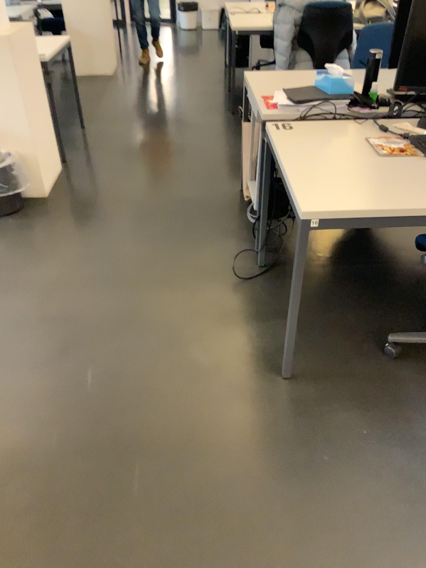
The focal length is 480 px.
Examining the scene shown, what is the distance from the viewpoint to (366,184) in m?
1.55

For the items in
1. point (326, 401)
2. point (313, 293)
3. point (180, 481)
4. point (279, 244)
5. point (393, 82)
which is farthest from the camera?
point (279, 244)

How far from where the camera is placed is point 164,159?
3611 millimetres

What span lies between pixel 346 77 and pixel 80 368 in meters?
1.80

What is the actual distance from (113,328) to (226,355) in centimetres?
52

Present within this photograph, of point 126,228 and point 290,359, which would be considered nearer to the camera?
point 290,359

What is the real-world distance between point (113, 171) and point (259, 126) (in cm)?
135

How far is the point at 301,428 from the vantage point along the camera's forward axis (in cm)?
165

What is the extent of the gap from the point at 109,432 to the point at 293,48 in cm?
351

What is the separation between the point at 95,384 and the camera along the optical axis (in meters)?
1.82

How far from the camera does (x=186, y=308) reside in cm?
219

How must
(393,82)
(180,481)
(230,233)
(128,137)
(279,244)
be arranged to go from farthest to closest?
1. (128,137)
2. (230,233)
3. (279,244)
4. (393,82)
5. (180,481)

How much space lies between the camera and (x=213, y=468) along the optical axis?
153 centimetres

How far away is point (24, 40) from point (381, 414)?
286 cm

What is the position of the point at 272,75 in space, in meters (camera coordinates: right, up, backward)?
(0.35, 1.16, -2.72)

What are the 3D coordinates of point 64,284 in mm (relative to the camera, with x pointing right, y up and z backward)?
(-730, -30, -2348)

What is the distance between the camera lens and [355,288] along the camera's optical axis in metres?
2.28

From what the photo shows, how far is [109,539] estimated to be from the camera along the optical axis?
53.3 inches

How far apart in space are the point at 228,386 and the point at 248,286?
0.64 m

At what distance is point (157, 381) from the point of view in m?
1.83

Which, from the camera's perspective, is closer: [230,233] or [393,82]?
[393,82]

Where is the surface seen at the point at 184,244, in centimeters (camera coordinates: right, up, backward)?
(-16, 19, -264)

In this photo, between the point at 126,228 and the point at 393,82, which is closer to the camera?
the point at 393,82
